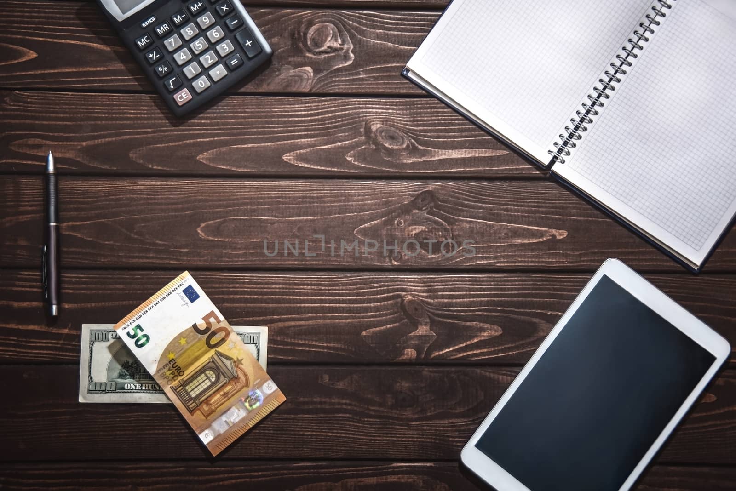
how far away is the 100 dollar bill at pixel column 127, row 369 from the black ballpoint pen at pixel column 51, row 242 12 cm
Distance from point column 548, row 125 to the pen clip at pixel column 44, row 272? 44 cm
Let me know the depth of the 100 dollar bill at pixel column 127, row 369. 64 cm
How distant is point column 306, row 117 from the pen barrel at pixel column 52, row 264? 24 cm
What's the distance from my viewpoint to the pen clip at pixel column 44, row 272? 64 cm
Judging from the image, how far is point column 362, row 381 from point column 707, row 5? 43 cm
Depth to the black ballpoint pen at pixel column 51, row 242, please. 64 cm
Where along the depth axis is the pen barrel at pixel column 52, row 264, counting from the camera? 64 cm
